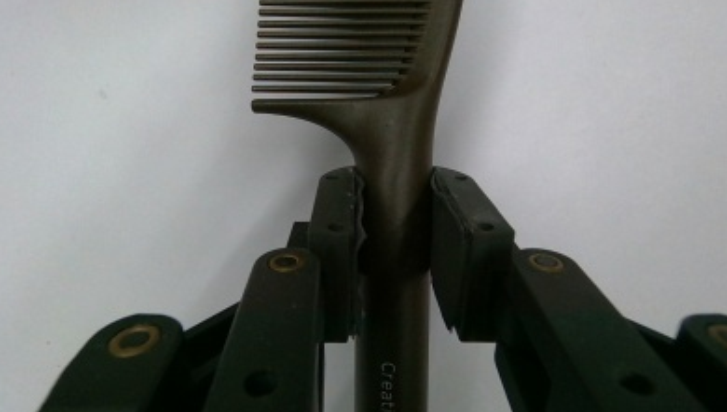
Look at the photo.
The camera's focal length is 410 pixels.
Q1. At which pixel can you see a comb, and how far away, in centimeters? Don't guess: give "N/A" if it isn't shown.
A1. (x=394, y=155), 9.0 cm

